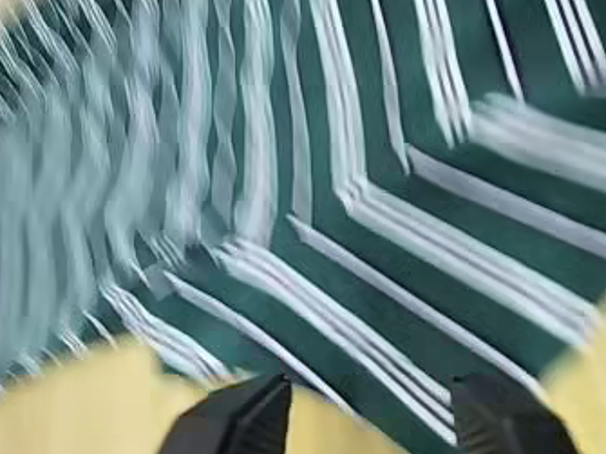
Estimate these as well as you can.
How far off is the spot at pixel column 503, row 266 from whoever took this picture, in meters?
0.139 meters

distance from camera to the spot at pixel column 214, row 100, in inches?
9.6 inches

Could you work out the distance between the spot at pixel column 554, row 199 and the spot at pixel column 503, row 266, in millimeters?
21 millimeters

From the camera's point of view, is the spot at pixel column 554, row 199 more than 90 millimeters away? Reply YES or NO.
YES

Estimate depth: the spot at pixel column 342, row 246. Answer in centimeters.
16.8 centimeters

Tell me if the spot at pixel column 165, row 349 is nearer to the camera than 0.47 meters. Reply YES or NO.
YES

